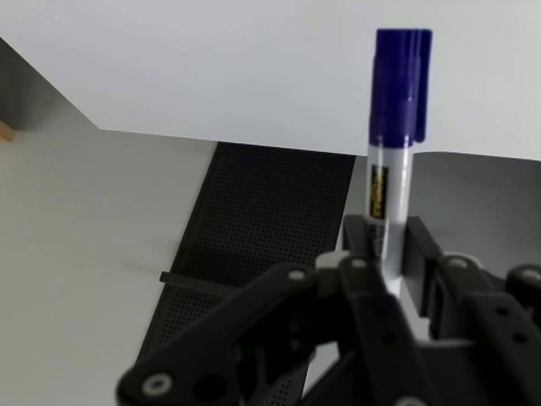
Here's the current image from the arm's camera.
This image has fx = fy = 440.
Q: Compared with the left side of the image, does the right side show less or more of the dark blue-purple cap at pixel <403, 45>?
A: more
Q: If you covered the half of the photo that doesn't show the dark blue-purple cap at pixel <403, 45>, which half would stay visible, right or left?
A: right
